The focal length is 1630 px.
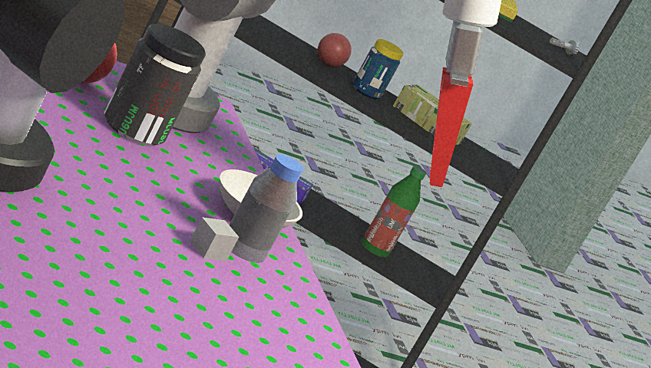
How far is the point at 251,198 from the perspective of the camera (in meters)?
1.591

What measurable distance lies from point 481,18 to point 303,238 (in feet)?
7.282

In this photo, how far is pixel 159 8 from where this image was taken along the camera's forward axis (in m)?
3.156

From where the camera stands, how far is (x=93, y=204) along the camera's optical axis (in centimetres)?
155.3

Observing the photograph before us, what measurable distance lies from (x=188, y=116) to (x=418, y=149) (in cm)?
305.9

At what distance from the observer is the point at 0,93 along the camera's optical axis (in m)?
1.461

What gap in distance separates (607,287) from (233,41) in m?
1.262

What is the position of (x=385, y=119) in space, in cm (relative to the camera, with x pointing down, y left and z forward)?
(-12.3, -11.4, 309.3)

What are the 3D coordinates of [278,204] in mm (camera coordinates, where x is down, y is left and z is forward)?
(20, 46, 1584)

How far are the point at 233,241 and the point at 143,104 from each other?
0.218 metres

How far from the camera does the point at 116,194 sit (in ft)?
5.239

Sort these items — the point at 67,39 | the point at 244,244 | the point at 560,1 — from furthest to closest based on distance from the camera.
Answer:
the point at 560,1 > the point at 244,244 > the point at 67,39

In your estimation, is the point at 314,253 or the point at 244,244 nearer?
the point at 244,244

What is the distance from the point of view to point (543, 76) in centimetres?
521.2

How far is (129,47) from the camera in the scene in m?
3.630

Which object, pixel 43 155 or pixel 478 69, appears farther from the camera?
pixel 478 69

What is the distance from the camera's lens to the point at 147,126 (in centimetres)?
171.9

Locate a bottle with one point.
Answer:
[266, 208]
